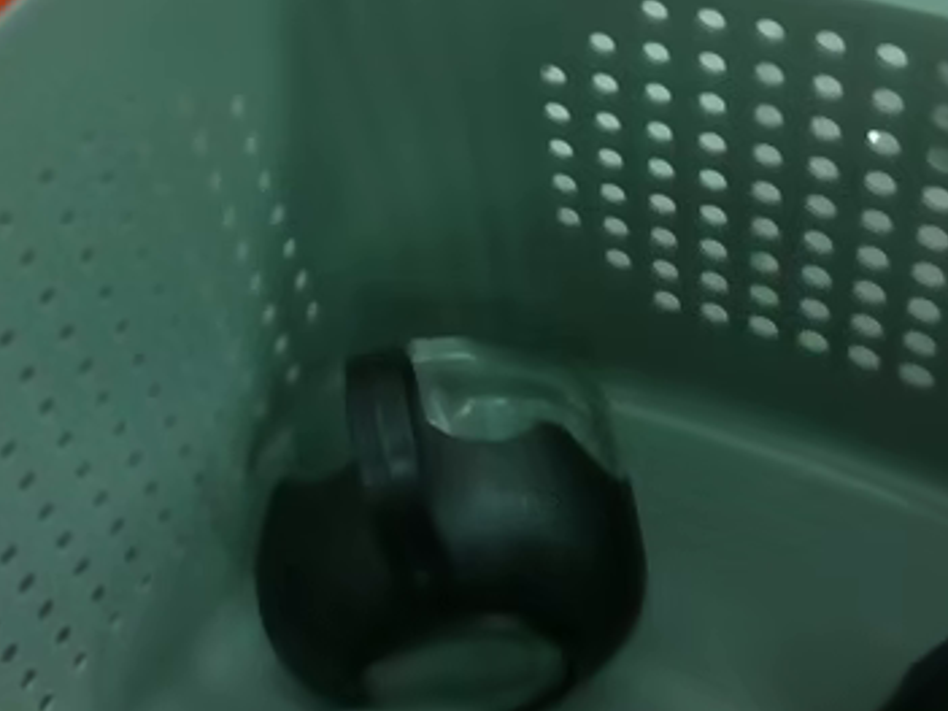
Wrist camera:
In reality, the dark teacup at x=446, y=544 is 74 mm wide.
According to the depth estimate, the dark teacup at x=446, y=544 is 304 mm from the camera.
